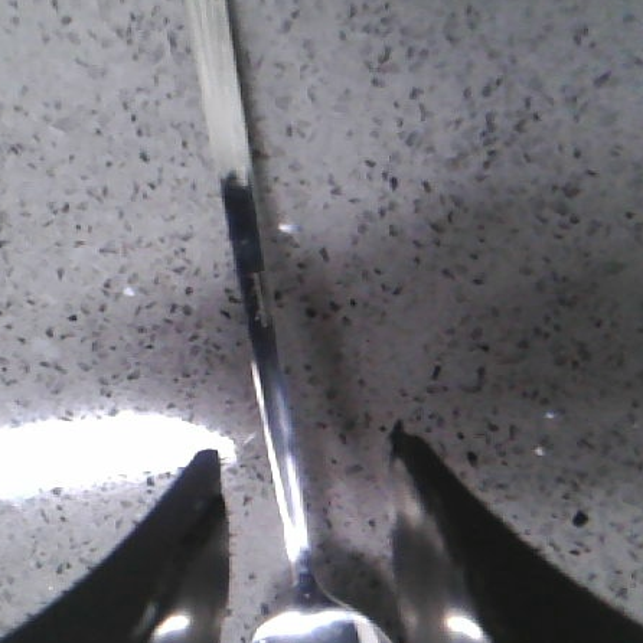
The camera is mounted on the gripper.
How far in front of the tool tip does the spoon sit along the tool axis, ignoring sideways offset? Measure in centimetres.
2.8
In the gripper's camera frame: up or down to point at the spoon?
down
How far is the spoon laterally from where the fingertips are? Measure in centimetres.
right: 0.2
